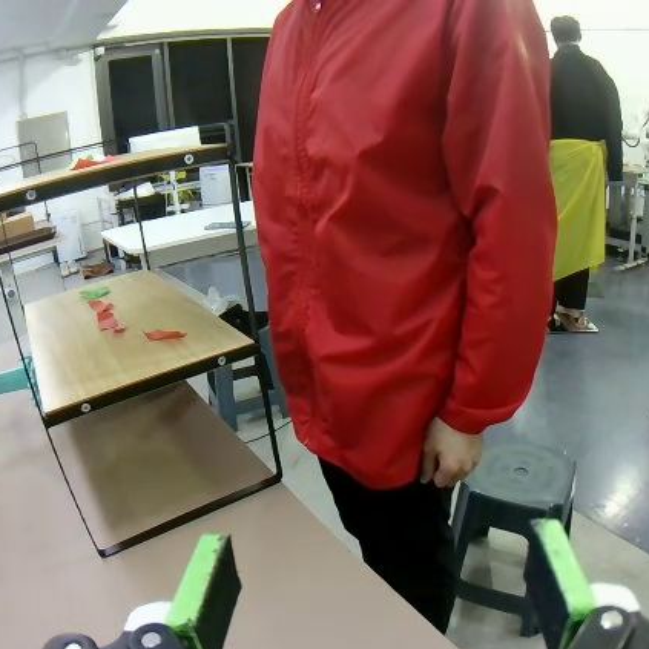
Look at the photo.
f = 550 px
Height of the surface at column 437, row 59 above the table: 41.5 centimetres.
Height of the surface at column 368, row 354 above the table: 8.9 centimetres.
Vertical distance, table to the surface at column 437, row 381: 5.1 centimetres.
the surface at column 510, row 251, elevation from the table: 22.0 centimetres.
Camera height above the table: 36.0 centimetres.
